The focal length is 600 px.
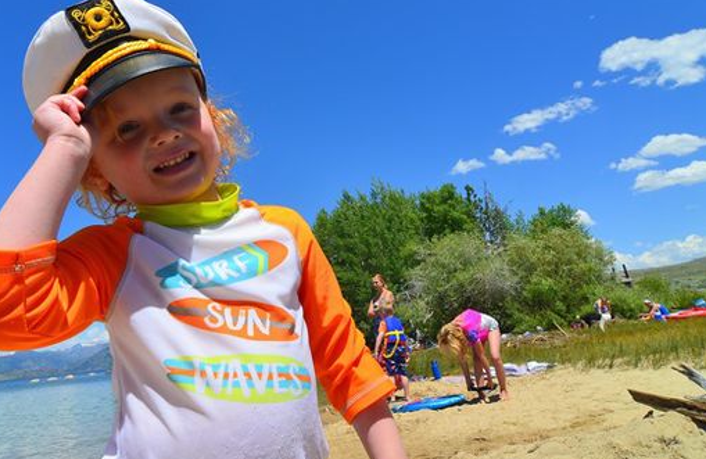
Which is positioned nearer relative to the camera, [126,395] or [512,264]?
[126,395]

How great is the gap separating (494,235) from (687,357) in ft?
104

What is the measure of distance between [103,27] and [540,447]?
5131 millimetres

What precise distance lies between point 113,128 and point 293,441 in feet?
2.62

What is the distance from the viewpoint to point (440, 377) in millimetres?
13554

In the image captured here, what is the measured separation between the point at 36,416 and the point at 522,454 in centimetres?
2239

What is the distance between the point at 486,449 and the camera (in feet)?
20.6

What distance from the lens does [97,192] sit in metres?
1.61

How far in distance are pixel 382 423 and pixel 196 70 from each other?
100cm

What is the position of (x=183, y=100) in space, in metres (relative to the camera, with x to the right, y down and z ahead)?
(-0.40, -0.31, 1.42)

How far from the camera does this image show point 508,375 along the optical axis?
40.5ft

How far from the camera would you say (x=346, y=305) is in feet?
5.07

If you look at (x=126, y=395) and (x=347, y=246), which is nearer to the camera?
(x=126, y=395)

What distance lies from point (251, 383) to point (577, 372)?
1067 centimetres

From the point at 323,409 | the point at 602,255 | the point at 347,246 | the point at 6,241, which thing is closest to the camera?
the point at 6,241

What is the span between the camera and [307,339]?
1441mm

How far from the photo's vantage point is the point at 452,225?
134 feet

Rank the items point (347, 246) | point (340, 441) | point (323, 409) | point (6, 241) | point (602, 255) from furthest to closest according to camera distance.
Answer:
1. point (347, 246)
2. point (602, 255)
3. point (323, 409)
4. point (340, 441)
5. point (6, 241)

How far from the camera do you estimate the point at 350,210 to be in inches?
1591

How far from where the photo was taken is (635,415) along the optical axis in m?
6.61

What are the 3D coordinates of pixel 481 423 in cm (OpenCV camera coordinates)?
(163, 246, 768)

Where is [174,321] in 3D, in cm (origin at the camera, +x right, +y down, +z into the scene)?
(-38, 19, 126)
